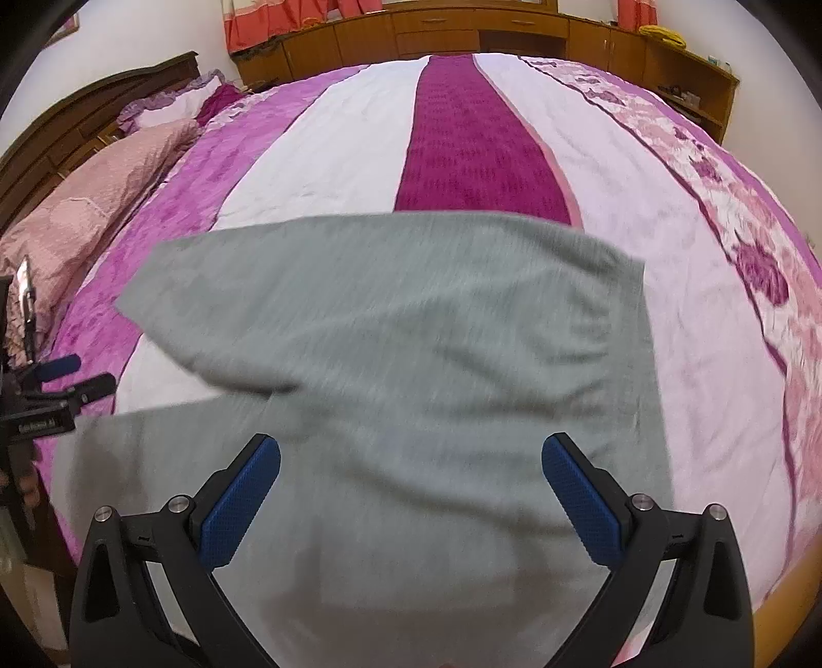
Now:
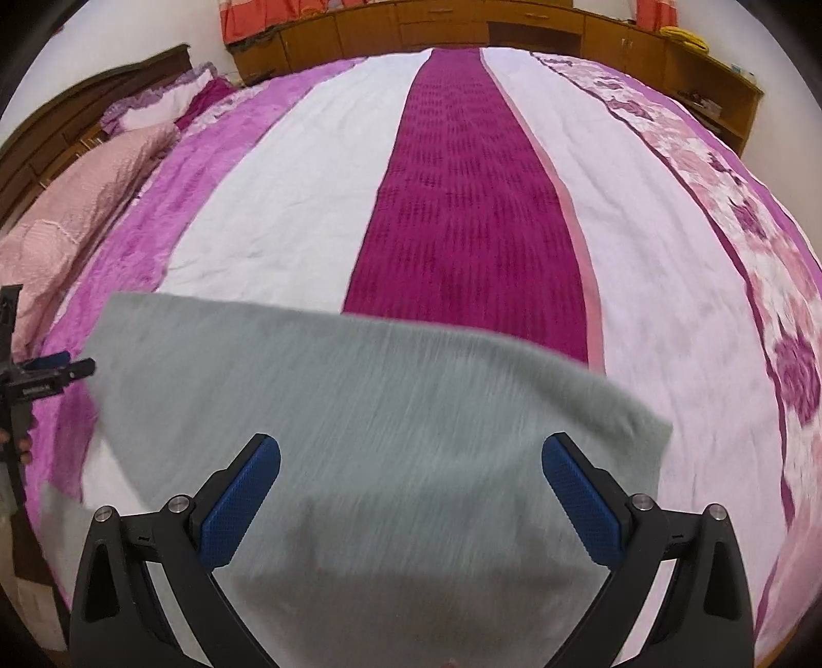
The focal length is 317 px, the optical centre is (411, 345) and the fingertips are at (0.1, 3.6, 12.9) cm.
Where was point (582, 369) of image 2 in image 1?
[571, 228]
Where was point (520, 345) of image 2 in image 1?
[525, 217]
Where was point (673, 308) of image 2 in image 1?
[635, 209]
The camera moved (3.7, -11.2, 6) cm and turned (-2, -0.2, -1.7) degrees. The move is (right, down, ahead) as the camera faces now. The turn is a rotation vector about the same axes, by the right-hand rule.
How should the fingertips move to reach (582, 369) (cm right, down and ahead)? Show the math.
Match in image 1: (571, 228)
Lens distortion: too large to triangulate
Depth ≈ 16.1 cm
Right of the camera ≈ 9.7 cm
Down from the camera ≈ 1.3 cm
Offset = (right, down, depth) - fingertips = (9.7, 1.3, 16.1) - (0.1, 3.6, 12.9) = (9.6, -2.3, 3.2) cm
Is that point where the fingertips would close? no
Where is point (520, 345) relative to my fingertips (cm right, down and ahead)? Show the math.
Match in image 1: (525, 217)
Lens distortion: too large to triangulate
Depth ≈ 17.8 cm
Right of the camera ≈ 6.4 cm
Down from the camera ≈ 0.0 cm
Offset = (right, down, depth) - fingertips = (6.4, 0.0, 17.8) - (0.1, 3.6, 12.9) = (6.3, -3.6, 4.9) cm
Is that point where the fingertips would close? no
